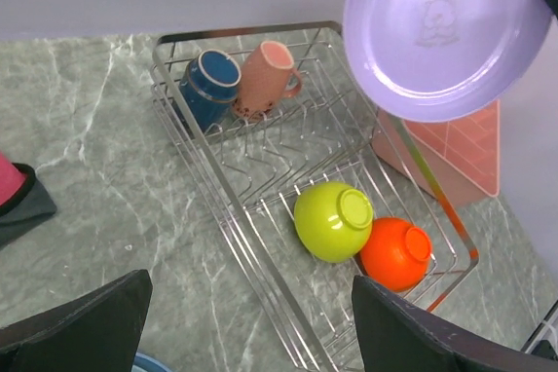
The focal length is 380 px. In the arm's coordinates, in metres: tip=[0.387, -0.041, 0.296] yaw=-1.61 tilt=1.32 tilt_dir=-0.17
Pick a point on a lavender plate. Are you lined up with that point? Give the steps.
Lavender plate: pixel (432, 60)
Spot straight below the gripper: (135, 353)
Gap right in the image ~ 0.226 m
Gap up in the image ~ 0.287 m
Image right, in the arm's axes = (cos(yaw), sin(yaw)) = (cos(-1.61), sin(-1.61)) = (-0.039, -0.999)
Image up, in the arm's axes = (-sin(yaw), cos(yaw)) = (0.999, -0.039)
Move = gap right * image right + gap up * image up = 0.226 * (-0.039, -0.999) + 0.287 * (0.999, -0.039) = (0.278, -0.237) m
Goal = tip + move = (0.387, -0.041) + (0.278, -0.237) = (0.665, -0.278) m
Length of the move = sqrt(0.278**2 + (-0.237)**2) = 0.365 m
Lined up (within 0.02 m)? 0.365 >= 0.02, so no
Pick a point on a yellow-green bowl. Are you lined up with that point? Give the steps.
Yellow-green bowl: pixel (332, 213)
Spot straight below the gripper: (135, 353)
Gap right in the image ~ 0.197 m
Gap up in the image ~ 0.170 m
Image right, in the arm's axes = (cos(yaw), sin(yaw)) = (cos(-1.61), sin(-1.61)) = (-0.039, -0.999)
Image up, in the arm's axes = (-sin(yaw), cos(yaw)) = (0.999, -0.039)
Move = gap right * image right + gap up * image up = 0.197 * (-0.039, -0.999) + 0.170 * (0.999, -0.039) = (0.162, -0.203) m
Goal = tip + move = (0.387, -0.041) + (0.162, -0.203) = (0.549, -0.244) m
Length of the move = sqrt(0.162**2 + (-0.203)**2) = 0.260 m
Lined up (within 0.02 m)? 0.260 >= 0.02, so no
